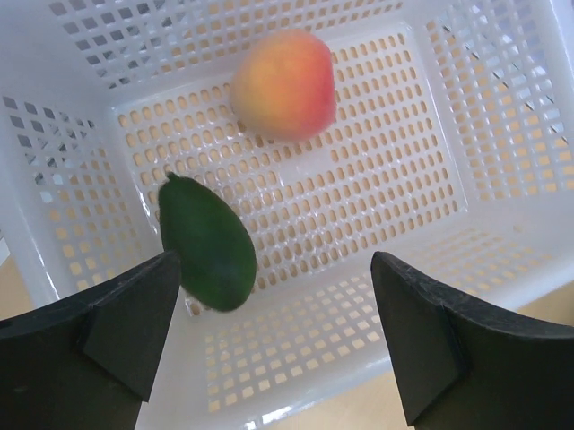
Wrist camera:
**Question:** I need the width of the peach.
a. 2 inches
b. 3 inches
**Answer:** b

**Question:** nearer the camera? the white basket or the peach
a. the white basket
b. the peach
**Answer:** b

**Question:** How far away does the dark green fruit sit from the point where this was shot?
a. 9 inches
b. 15 inches
**Answer:** a

**Question:** Using depth, how far is the white basket seen at (502,116) from the dark green fruit seen at (208,244)?
a. 5 inches
b. 10 inches
**Answer:** b

